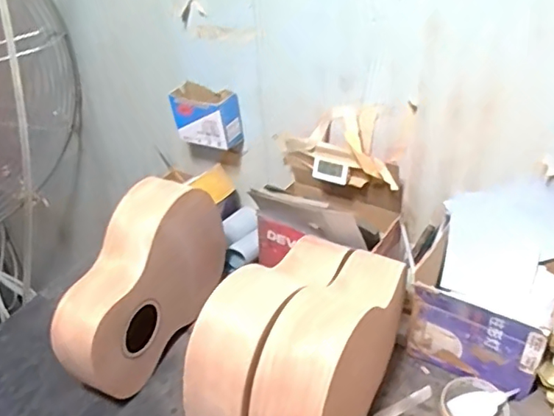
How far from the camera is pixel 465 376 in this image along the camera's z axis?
2.428 feet

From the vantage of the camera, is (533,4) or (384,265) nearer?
(533,4)

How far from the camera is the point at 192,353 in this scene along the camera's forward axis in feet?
1.870

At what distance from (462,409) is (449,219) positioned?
0.834 ft

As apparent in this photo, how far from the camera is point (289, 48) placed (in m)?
0.782

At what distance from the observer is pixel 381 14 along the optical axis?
685 millimetres

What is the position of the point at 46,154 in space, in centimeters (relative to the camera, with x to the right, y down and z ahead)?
(-48.4, -11.3, 113.5)

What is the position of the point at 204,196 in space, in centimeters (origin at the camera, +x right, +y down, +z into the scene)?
(-10.6, -1.6, 79.6)

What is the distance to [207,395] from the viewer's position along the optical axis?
0.568 meters

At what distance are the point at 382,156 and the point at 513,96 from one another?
0.658 ft

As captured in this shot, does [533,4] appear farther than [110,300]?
No

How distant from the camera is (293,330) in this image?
543 mm

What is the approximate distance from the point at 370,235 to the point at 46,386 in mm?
505

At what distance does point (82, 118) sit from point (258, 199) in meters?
0.518

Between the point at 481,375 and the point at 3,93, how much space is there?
0.936m

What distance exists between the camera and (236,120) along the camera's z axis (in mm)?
893

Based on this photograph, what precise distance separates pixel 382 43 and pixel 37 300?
2.239 feet

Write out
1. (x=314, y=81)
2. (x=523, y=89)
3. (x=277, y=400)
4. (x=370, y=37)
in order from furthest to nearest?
(x=314, y=81), (x=370, y=37), (x=523, y=89), (x=277, y=400)

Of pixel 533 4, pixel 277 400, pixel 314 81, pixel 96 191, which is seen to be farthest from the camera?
pixel 96 191

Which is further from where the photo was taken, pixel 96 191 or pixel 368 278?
pixel 96 191

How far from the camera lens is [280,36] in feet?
2.531

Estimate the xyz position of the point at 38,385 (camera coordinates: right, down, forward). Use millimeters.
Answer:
(-340, 253, 774)

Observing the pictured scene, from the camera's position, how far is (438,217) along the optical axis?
0.806 meters
